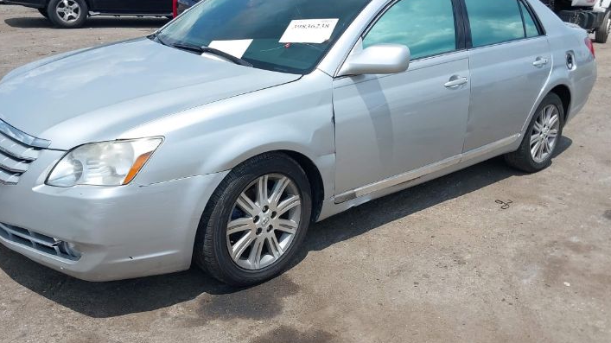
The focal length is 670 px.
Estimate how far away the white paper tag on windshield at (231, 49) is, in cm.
421.1
